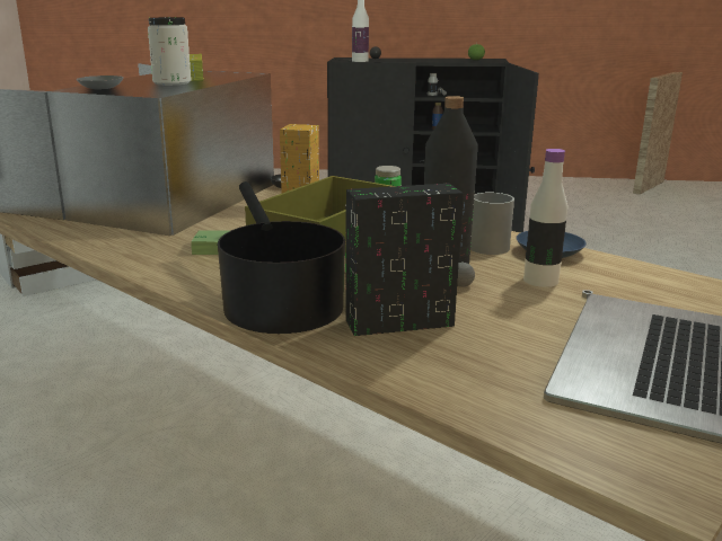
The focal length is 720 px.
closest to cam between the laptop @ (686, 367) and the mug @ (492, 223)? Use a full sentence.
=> Weighing the laptop @ (686, 367) against the mug @ (492, 223) for camera distance, the nearer is the laptop.
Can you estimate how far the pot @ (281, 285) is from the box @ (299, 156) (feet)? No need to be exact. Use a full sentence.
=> The Euclidean distance from the box @ (299, 156) to the pot @ (281, 285) measures 2 ft.
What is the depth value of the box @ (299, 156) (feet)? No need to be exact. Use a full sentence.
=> The estimated depth of the box @ (299, 156) from the camera is 5 ft.
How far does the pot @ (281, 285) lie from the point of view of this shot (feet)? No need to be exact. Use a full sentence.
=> Seen from the camera, the pot @ (281, 285) lies at a depth of 3 ft.
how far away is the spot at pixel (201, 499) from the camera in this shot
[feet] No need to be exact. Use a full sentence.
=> The spot at pixel (201, 499) is at a depth of 5 ft.
